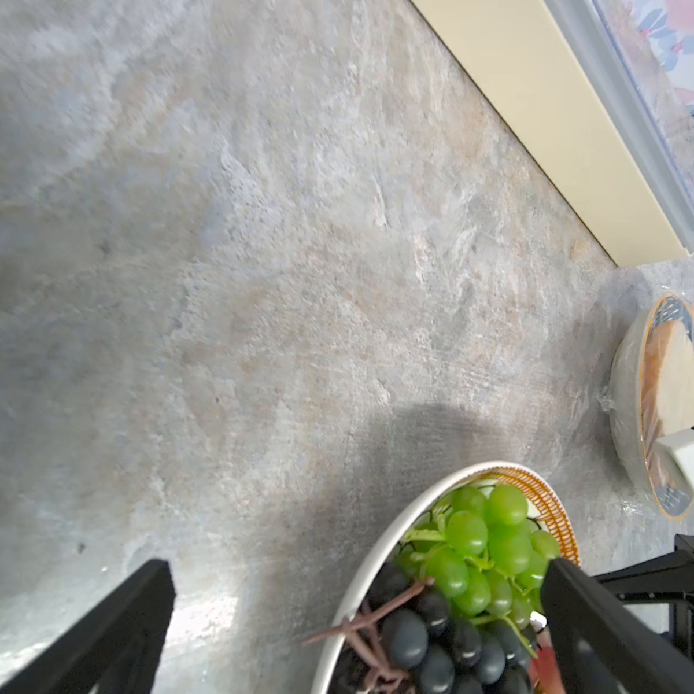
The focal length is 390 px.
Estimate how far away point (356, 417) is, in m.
0.191
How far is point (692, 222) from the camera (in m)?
0.327
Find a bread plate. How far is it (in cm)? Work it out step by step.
Pixel: (624, 390)
Endpoints: (640, 491), (679, 296)
Apparent size = √((679 − 640)² + (491 − 296)²) = 199 px
Physical size ≈ 17.8 cm
Distance from the camera = focal length × physical size / apparent size = 390 × 17.8 / 199 = 34.9 cm
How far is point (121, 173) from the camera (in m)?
0.136
